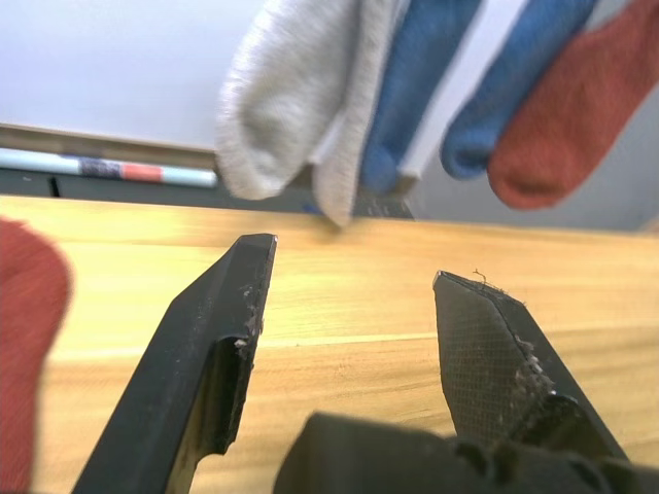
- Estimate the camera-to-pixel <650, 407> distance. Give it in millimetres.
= 260
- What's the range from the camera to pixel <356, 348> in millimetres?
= 252
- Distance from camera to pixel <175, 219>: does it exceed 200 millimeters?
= yes
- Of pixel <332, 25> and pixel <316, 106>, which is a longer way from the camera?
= pixel <316, 106>
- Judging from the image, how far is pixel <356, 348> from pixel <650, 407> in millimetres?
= 197
